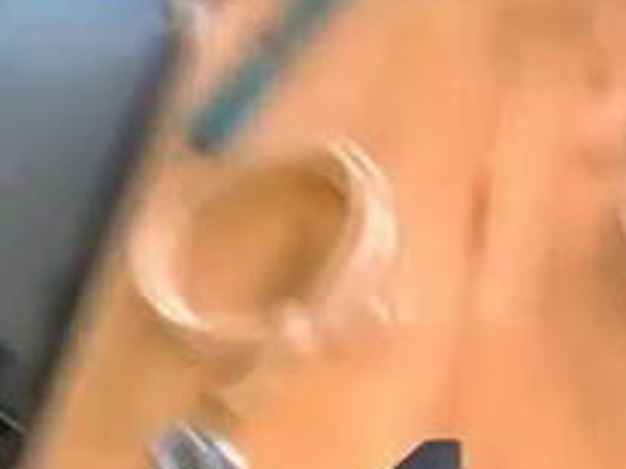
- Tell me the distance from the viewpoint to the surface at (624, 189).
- Approx. 50.1 cm.
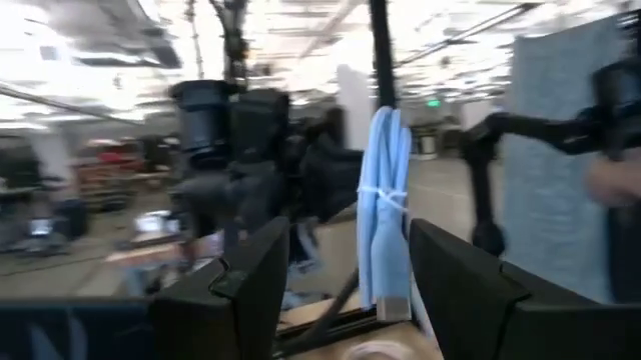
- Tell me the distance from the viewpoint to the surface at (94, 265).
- Approx. 383.9 cm.
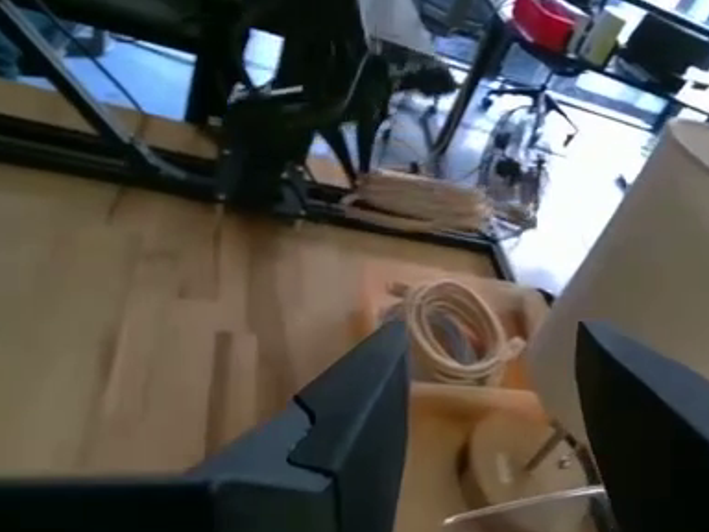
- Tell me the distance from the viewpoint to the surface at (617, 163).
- Approx. 389.2 cm.
